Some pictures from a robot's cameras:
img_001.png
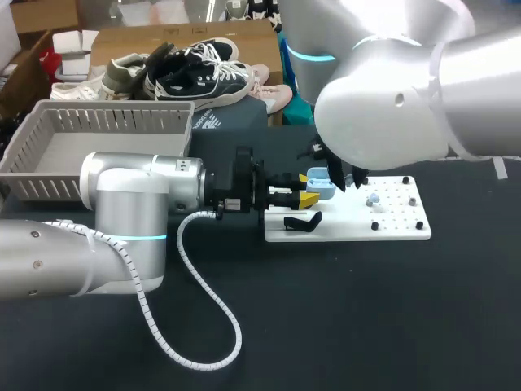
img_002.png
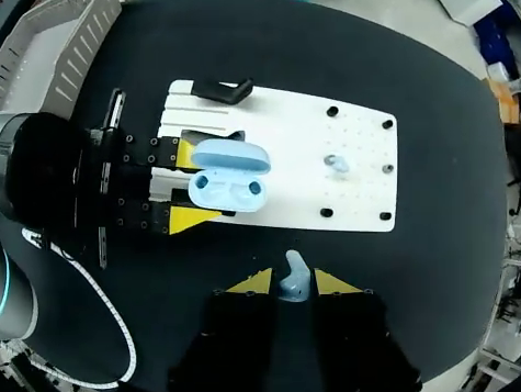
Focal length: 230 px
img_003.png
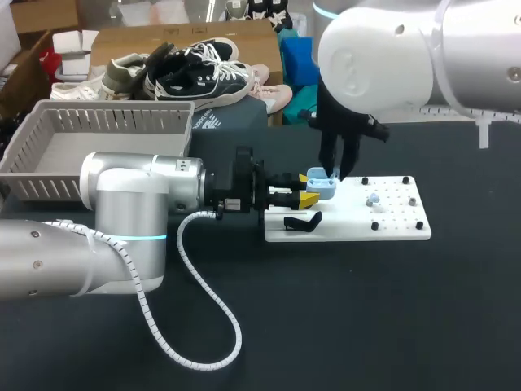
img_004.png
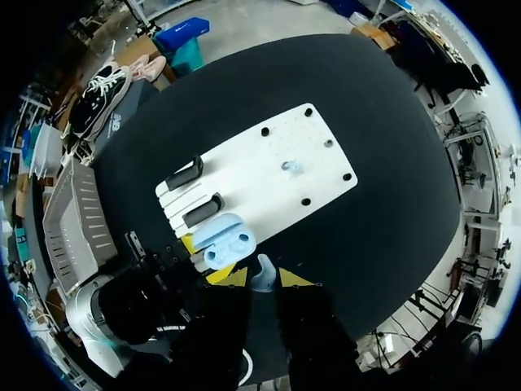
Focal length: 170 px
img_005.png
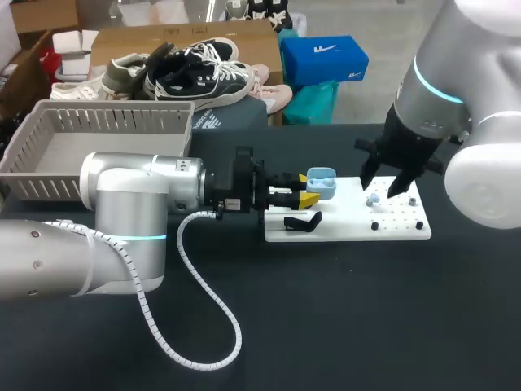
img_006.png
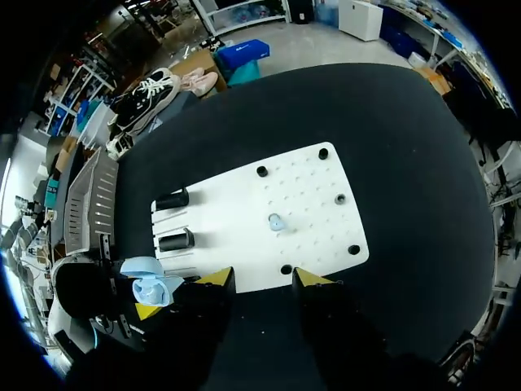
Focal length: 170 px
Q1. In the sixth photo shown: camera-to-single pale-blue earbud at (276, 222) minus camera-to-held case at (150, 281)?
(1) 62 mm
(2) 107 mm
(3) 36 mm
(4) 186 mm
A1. 1

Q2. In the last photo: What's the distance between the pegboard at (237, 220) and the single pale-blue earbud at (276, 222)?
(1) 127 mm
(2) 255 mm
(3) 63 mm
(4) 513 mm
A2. 3

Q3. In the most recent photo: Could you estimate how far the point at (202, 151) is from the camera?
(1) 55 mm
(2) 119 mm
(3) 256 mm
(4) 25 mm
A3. 3

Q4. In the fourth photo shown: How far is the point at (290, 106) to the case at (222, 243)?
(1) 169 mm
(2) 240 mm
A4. 2

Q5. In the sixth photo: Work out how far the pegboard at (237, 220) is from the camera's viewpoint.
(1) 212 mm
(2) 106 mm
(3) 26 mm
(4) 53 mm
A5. 1

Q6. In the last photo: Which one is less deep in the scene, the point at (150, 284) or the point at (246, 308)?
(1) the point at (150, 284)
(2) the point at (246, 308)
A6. 1

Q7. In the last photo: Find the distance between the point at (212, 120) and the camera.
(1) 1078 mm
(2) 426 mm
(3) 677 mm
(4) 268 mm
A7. 4

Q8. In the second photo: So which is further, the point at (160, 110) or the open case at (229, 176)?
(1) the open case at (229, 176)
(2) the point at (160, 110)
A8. 2

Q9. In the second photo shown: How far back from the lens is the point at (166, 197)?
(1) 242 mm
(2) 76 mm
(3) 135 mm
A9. 1

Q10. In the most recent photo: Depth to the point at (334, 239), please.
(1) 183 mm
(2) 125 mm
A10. 1

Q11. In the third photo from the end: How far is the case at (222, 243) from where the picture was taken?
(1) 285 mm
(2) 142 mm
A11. 2

